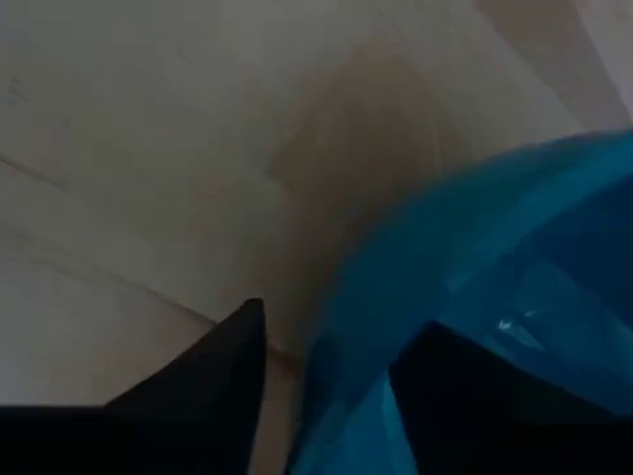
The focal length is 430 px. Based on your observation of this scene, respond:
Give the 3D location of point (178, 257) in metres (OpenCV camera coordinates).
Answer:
(-0.037, 0.006, 0.113)

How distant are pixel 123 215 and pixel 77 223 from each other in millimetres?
11

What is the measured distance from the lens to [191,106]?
97 millimetres

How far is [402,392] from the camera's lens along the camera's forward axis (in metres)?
0.09

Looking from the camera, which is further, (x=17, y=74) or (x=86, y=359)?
(x=86, y=359)

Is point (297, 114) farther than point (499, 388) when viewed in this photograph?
Yes

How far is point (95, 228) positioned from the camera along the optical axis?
0.10 m

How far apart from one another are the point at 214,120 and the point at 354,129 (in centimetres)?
3.7

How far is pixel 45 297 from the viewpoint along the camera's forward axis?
10.4cm

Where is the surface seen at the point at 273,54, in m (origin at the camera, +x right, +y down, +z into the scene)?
(-0.010, -0.042, 0.098)

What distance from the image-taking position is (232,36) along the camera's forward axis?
0.09 m

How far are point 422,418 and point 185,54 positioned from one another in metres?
0.09

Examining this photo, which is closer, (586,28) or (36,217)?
(36,217)

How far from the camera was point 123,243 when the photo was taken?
0.345 ft

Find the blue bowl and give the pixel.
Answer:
(520, 265)

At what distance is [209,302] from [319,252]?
3.6 centimetres

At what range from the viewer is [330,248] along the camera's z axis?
5.10 inches

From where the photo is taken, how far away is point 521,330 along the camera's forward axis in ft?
0.52
